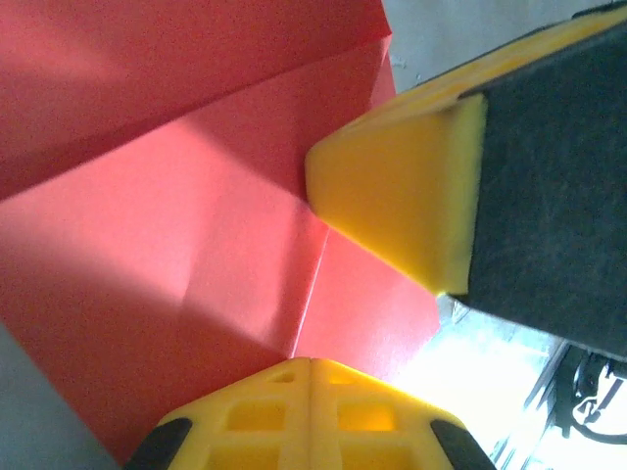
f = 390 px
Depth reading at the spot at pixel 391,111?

Roughly 75 mm.

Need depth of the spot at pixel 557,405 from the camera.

Roughly 275 mm.

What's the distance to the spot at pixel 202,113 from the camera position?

Roughly 69 mm.

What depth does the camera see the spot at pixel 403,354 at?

Roughly 128 mm.

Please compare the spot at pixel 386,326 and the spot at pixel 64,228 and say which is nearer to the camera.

The spot at pixel 64,228.

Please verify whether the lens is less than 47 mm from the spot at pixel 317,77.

No.

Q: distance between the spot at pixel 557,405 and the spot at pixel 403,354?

Roughly 225 mm.

